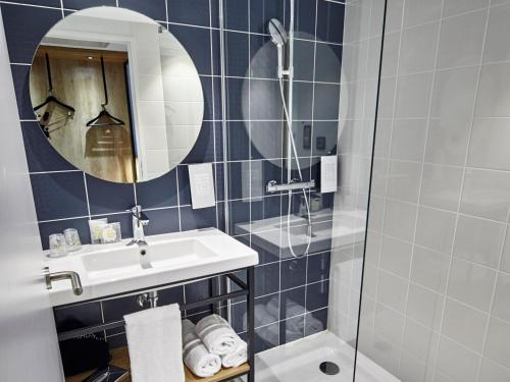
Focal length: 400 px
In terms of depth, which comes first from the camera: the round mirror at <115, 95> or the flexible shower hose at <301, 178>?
The round mirror, I think.

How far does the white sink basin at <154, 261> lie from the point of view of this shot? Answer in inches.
It's 63.3 inches away.

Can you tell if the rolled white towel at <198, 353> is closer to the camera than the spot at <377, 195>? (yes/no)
yes

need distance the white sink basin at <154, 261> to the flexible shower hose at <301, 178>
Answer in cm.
I'd say 74.0 centimetres.

